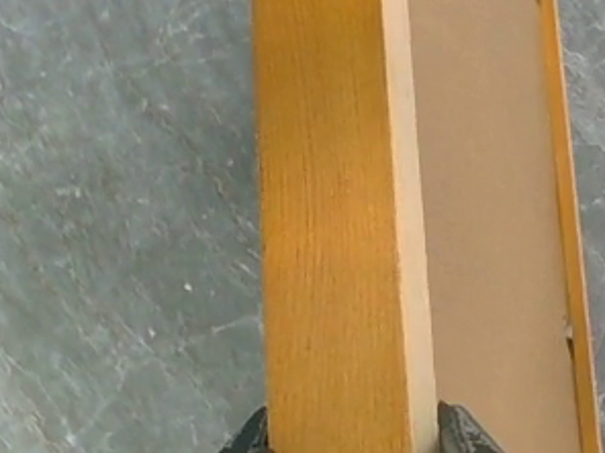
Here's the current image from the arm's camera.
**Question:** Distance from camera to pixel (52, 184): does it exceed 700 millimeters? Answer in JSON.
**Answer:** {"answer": false}

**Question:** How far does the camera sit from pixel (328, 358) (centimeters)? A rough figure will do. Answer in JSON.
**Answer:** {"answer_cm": 12}

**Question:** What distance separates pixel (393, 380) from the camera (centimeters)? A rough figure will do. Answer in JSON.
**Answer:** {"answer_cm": 12}

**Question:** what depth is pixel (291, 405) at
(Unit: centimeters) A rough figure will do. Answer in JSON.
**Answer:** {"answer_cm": 12}

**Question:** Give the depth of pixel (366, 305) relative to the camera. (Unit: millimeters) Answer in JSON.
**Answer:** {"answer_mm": 121}

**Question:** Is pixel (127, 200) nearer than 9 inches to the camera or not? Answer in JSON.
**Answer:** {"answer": false}

